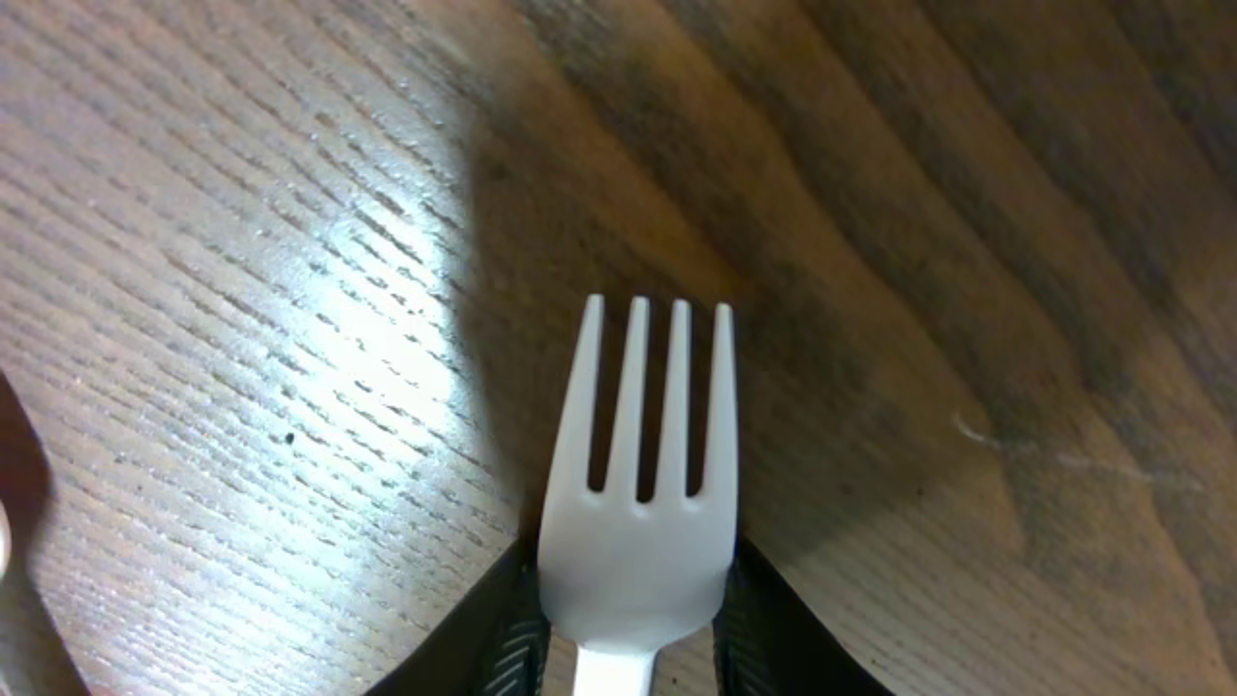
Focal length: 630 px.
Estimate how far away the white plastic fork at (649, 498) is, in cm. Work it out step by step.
Actual size ~ 2.6 cm
Opposite edges: (547, 493), (736, 503)
Apparent size = sqrt((736 - 547)**2 + (503 - 493)**2) = 189 px
Distance from the camera = focal length * actual size / apparent size = 630 * 2.6 / 189 = 8.7 cm
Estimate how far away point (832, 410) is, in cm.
8.5
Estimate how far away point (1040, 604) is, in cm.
10.1
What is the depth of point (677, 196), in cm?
7.2
